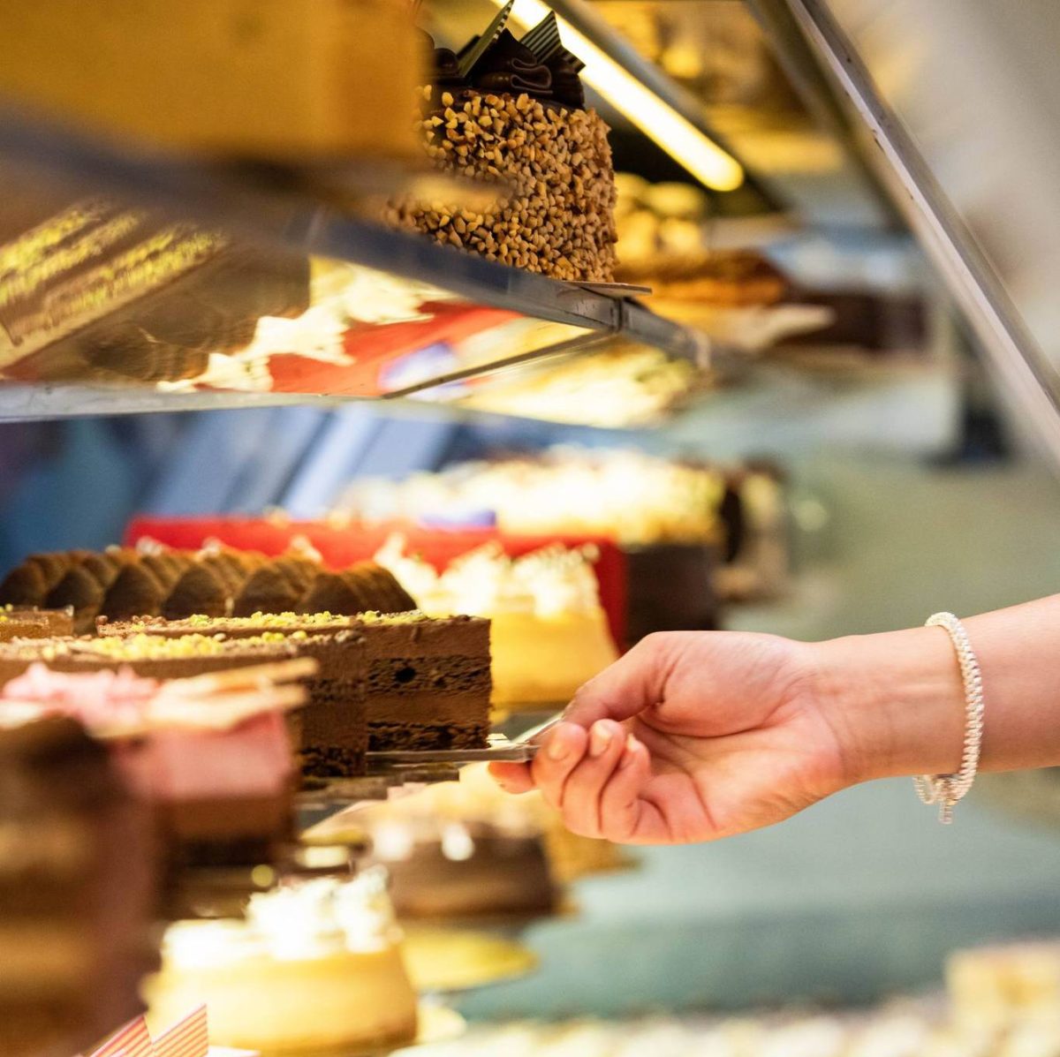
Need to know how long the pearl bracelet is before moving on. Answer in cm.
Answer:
approximately 6.8 cm
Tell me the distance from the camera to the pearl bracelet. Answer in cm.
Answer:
approximately 78.3 cm
